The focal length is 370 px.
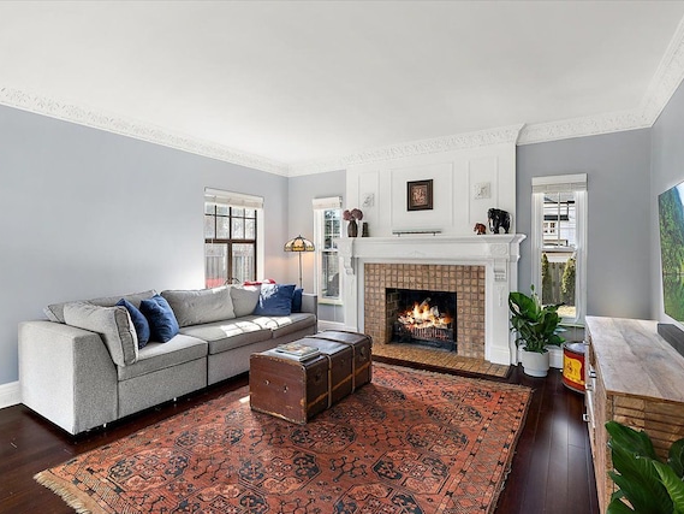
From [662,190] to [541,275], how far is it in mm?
1364

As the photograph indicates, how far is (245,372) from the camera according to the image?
3866 millimetres

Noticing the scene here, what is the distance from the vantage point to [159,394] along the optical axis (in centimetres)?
304

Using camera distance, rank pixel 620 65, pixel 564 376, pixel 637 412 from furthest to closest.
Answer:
pixel 564 376 → pixel 620 65 → pixel 637 412

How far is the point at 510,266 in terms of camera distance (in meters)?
4.20

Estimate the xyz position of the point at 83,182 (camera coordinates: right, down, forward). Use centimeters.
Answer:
(-247, -71, 359)

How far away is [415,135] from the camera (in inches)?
176

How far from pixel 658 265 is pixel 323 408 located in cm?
316

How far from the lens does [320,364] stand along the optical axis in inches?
113

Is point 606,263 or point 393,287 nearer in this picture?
point 606,263

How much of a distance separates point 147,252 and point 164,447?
2327 millimetres

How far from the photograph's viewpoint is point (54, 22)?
2.27m

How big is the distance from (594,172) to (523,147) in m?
0.76

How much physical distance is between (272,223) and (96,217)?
2477 millimetres

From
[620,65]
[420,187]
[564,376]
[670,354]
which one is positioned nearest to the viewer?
[670,354]

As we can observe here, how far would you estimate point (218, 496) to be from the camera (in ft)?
6.41

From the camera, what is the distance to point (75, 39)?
2.44 meters

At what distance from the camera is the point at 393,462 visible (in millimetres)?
2250

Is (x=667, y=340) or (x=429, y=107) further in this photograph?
(x=429, y=107)

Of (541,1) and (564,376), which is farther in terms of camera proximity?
(564,376)

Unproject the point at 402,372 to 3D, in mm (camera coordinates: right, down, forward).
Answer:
(626, 1199, 3884)

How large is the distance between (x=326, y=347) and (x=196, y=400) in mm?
1215

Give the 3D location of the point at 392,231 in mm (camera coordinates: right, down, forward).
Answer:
(678, -339, 5010)
